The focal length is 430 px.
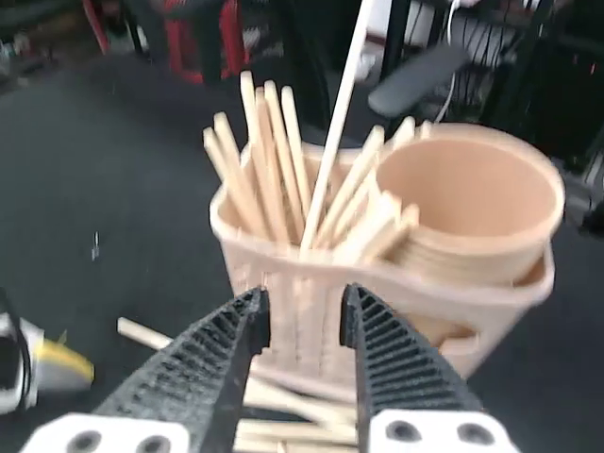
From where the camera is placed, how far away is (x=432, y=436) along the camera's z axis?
0.07m

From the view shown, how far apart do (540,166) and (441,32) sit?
1.19 metres

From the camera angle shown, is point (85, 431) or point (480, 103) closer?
point (85, 431)

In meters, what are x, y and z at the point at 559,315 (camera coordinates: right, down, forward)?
(0.202, 0.073, 0.331)

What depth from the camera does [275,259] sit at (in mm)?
201

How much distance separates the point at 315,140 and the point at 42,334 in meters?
0.32

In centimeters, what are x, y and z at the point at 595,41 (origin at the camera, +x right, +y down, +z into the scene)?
(87.6, -52.6, 125.1)

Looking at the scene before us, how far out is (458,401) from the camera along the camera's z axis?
84 millimetres

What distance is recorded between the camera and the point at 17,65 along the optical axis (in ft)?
6.69

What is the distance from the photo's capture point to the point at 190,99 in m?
0.54

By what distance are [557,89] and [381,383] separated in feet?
5.24

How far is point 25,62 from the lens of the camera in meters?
2.05

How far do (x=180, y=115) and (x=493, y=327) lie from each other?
43.1 cm

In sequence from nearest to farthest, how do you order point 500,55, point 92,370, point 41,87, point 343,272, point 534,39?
point 343,272 → point 92,370 → point 41,87 → point 534,39 → point 500,55

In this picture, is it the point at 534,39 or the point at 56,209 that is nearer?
the point at 56,209

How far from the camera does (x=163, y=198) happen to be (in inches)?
16.83

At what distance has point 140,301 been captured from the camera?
1.154ft

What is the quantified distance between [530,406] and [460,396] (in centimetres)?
25.6

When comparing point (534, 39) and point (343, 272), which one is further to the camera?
point (534, 39)

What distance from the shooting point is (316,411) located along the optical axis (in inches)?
11.39

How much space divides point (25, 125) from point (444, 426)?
574 mm

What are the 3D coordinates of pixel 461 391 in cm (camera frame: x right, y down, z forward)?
(3.3, 3.4, 8.6)

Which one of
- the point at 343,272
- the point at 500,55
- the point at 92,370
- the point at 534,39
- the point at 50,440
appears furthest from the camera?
the point at 500,55
